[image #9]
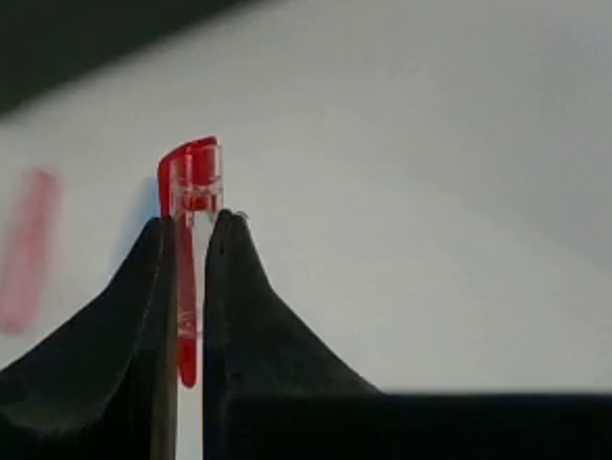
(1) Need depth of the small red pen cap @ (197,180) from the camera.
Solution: 14.3cm
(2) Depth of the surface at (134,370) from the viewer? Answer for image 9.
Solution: 8.2cm
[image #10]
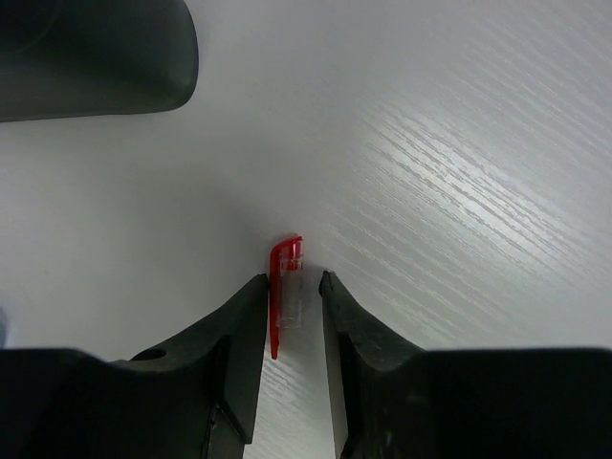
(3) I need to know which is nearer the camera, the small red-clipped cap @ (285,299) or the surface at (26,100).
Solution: The surface at (26,100)
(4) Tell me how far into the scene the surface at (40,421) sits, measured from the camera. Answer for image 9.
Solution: 6.4cm
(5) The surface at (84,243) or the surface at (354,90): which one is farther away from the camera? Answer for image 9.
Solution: The surface at (84,243)
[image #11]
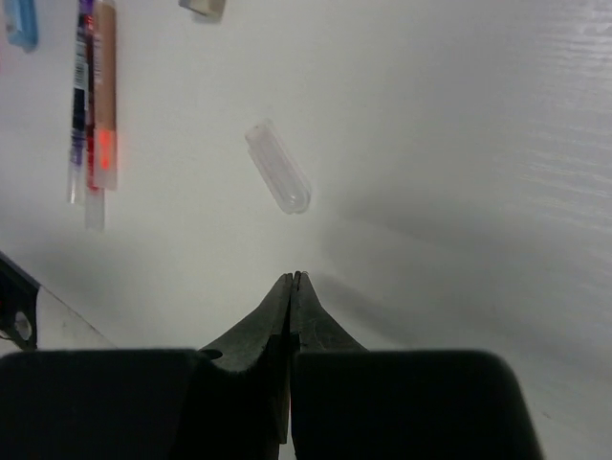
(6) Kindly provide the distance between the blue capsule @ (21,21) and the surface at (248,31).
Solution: 22.0cm
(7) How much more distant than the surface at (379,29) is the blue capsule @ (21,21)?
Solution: 13.4cm
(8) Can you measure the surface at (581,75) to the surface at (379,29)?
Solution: 7.2cm
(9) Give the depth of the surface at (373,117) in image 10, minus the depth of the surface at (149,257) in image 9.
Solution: 2.4cm
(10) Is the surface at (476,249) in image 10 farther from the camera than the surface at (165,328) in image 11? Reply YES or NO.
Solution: NO
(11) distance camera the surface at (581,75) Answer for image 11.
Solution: 11.6cm
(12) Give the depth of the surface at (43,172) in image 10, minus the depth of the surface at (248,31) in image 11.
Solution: -3.4cm
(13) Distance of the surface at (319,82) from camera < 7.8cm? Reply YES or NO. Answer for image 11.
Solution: NO
